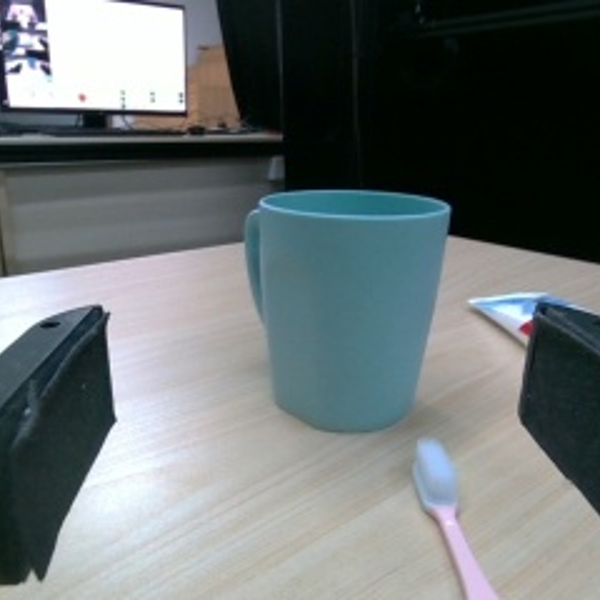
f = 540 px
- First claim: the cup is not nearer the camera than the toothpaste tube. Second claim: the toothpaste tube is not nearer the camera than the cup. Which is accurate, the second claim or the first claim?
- The second claim
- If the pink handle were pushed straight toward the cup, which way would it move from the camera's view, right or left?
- Left
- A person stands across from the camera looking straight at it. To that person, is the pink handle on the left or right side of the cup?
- Left
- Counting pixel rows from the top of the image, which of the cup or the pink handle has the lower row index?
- The cup
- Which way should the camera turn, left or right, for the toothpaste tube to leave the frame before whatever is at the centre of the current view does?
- Left
